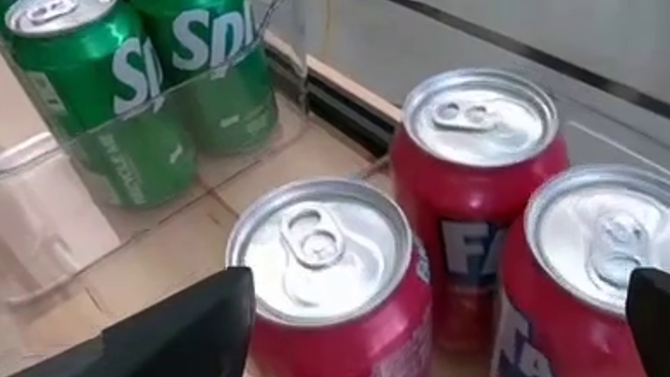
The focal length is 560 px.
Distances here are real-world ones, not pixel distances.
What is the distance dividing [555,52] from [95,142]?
195.0 cm

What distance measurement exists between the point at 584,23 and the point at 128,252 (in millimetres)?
2154

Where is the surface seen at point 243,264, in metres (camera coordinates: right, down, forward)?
(-0.026, 0.022, 0.164)

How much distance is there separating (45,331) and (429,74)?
5.895 feet

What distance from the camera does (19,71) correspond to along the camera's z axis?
301mm

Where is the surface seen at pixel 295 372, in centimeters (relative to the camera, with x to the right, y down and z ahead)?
(-1.1, 5.2, 16.0)

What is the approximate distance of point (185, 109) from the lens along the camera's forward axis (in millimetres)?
335

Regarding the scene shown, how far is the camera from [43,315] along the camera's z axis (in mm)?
320

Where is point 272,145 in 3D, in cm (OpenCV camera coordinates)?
(-4.1, -3.0, 39.2)

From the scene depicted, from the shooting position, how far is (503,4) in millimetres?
2252

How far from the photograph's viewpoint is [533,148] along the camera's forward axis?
181mm

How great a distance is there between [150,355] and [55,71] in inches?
10.03

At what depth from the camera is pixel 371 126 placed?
1.239 feet

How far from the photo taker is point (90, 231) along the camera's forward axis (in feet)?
1.187

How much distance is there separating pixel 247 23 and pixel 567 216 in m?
0.241

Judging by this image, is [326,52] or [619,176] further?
[326,52]

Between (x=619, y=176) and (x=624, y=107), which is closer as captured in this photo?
(x=619, y=176)

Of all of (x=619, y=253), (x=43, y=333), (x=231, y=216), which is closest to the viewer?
(x=619, y=253)

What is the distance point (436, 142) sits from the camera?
0.190 metres

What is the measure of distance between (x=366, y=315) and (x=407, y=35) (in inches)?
84.33

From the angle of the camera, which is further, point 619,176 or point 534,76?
point 534,76

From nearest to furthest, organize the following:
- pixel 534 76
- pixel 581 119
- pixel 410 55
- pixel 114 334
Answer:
pixel 114 334 < pixel 581 119 < pixel 534 76 < pixel 410 55

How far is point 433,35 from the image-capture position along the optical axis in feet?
7.075
